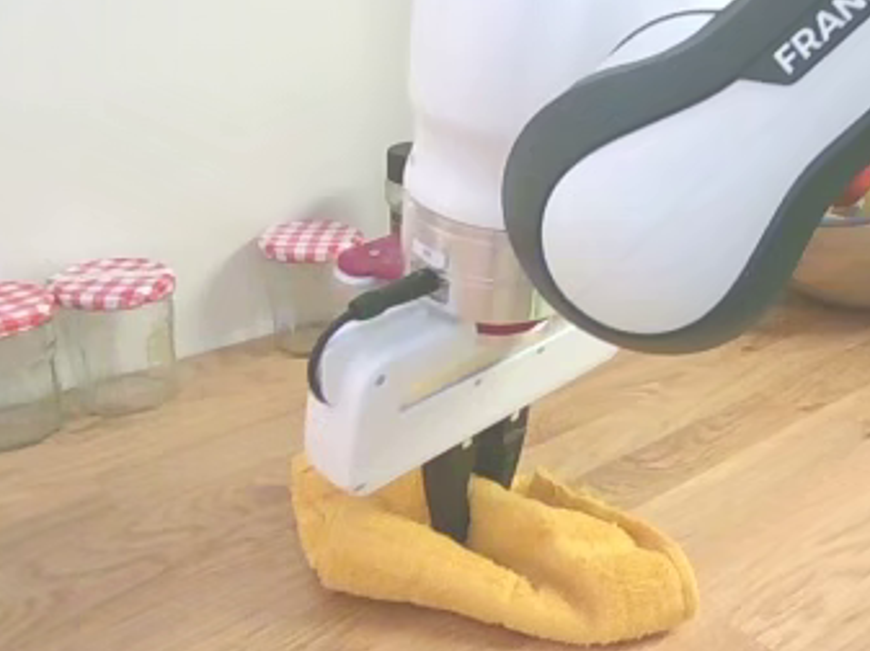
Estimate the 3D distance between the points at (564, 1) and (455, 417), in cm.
20.3
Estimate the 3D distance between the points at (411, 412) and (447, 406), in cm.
2.4
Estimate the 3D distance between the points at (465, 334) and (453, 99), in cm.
11.1
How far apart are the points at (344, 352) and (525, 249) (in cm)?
12.5
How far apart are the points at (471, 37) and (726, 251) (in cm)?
14.6
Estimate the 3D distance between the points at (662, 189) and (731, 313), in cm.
4.9
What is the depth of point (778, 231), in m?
0.308
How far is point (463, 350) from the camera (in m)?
0.468
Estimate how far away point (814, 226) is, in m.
0.312
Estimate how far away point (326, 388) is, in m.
0.431
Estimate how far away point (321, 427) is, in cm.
45.1
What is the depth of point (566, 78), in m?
0.396
